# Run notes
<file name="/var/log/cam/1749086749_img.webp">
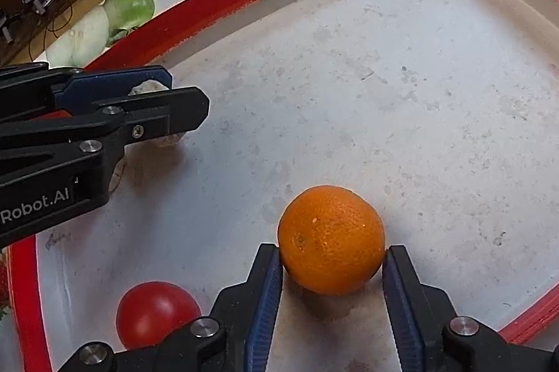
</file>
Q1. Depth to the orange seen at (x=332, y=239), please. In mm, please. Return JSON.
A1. {"estimate_mm": 107}

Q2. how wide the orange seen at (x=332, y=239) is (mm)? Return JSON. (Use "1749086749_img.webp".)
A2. {"estimate_mm": 34}

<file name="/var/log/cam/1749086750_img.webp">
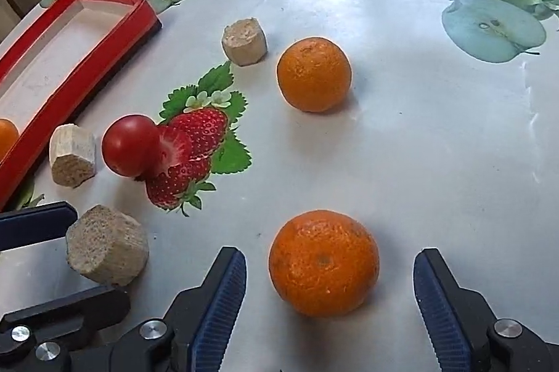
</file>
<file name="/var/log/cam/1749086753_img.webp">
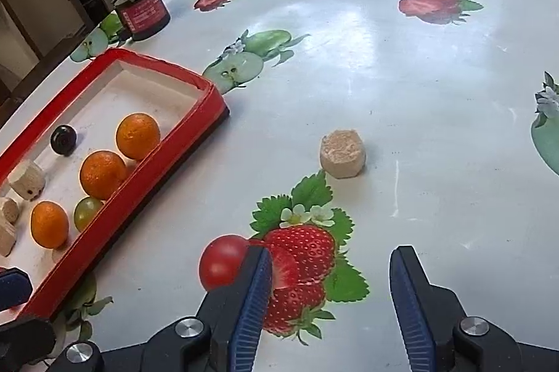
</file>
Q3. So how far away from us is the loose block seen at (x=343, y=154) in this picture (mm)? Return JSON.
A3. {"estimate_mm": 205}

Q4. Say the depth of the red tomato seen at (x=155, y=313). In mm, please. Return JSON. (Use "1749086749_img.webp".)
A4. {"estimate_mm": 108}

